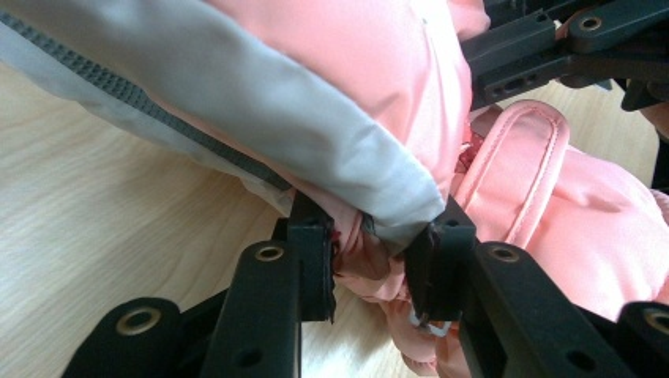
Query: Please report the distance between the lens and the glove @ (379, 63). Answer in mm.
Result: About 58 mm.
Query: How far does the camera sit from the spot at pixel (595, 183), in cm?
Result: It's roughly 10.4 cm from the lens.
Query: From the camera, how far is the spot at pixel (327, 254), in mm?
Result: 80 mm from the camera.
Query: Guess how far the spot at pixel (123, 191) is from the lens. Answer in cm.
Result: 14.7 cm, roughly.
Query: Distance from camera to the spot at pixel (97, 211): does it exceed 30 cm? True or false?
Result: false
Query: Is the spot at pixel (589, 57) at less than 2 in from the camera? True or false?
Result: false
